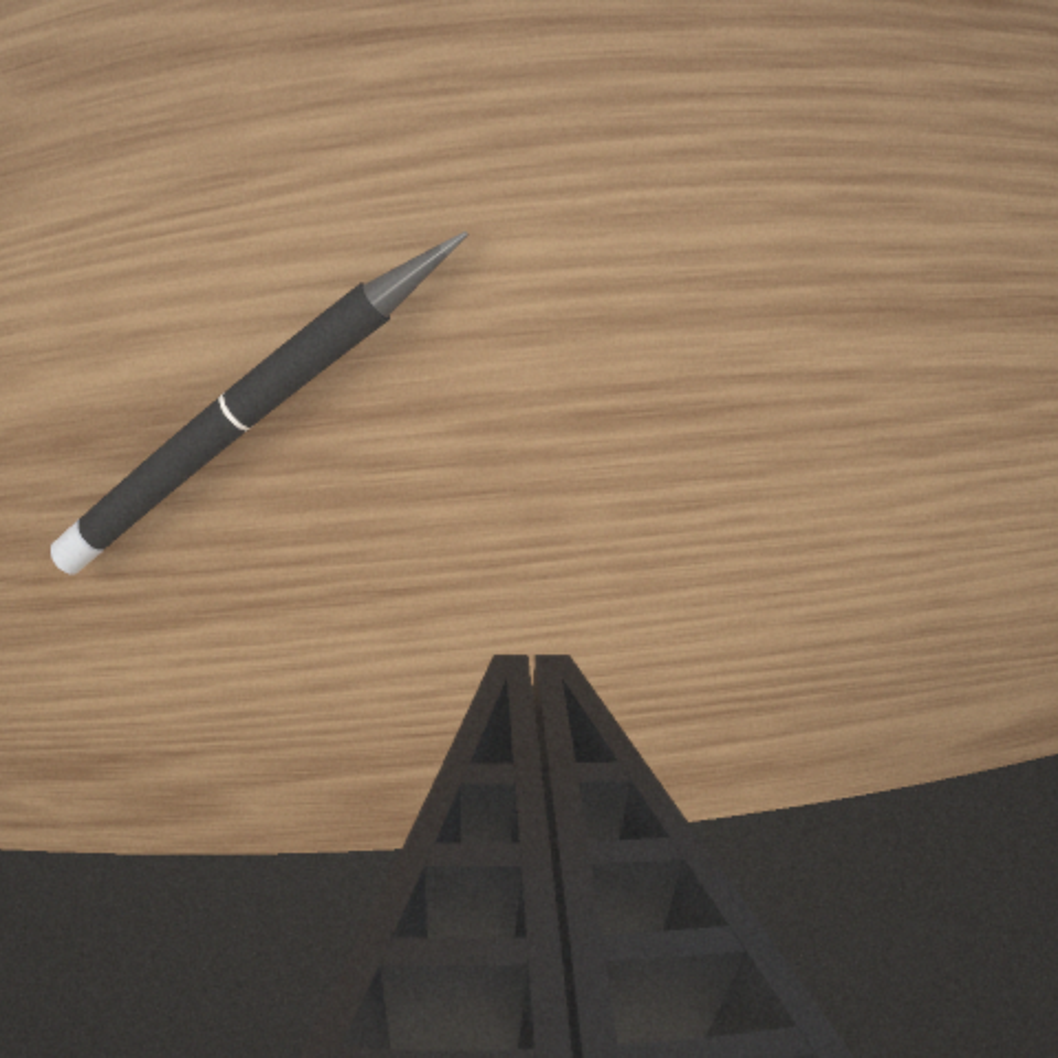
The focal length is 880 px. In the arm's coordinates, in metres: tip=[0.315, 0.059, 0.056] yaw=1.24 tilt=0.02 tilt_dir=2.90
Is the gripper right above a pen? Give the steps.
Pen: pixel (245, 406)
Going straight down, the gripper lands at: (500, 437)
Offset right in the image ≈ -0.054 m
Offset up in the image ≈ 0.011 m
Image right, in the arm's axes = (cos(yaw), sin(yaw)) = (cos(1.24), sin(1.24)) = (0.325, 0.946)
Image up, in the arm's axes = (-sin(yaw), cos(yaw)) = (-0.946, 0.325)
Move = offset right × image right + offset up × image up = -0.054 × (0.325, 0.946) + 0.011 × (-0.946, 0.325) = (-0.028, -0.048) m
Target = tip + move = (0.315, 0.059) + (-0.028, -0.048) = (0.287, 0.011) m
Distance to move = √((-0.028)² + (-0.048)²) = 0.056 m
Lined up (within 0.02 m)? 0.056 ≥ 0.02, so no
